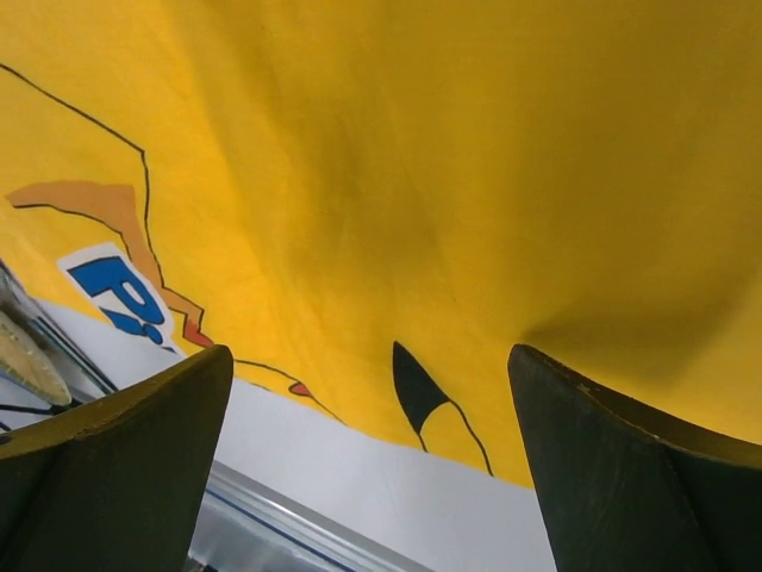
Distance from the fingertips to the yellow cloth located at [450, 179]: 6.0 centimetres.
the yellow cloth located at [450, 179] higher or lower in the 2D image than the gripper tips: Higher.
